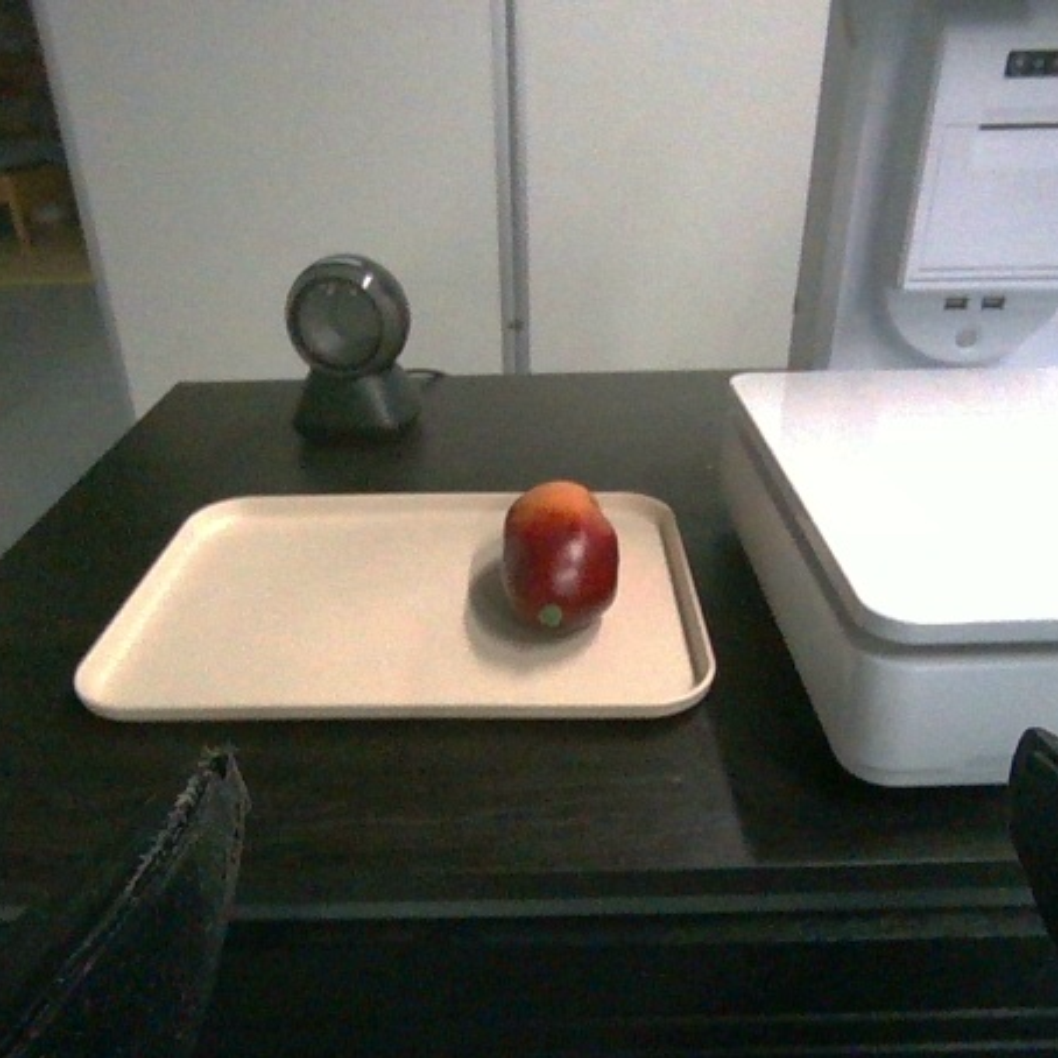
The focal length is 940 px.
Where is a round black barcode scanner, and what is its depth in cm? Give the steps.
Position in the image: (348, 350)
Opposite edges: (343, 254), (359, 440)
Apparent size = sqrt((359 - 343)^2 + (440 - 254)^2) = 187 px
Real size ≈ 13.8 cm
Depth = focal length * real size / apparent size = 940 * 13.8 / 187 = 69.4 cm
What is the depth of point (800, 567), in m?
0.42
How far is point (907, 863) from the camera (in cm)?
34.8
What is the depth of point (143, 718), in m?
0.43
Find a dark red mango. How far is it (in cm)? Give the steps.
Position in the image: (560, 558)
Opposite edges: (502, 556), (618, 556)
Apparent size = 618 - 502 = 116 px
Real size ≈ 5.9 cm
Depth = focal length * real size / apparent size = 940 * 5.9 / 116 = 47.8 cm
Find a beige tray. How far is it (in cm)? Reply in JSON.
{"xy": [308, 632], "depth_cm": 49.0}
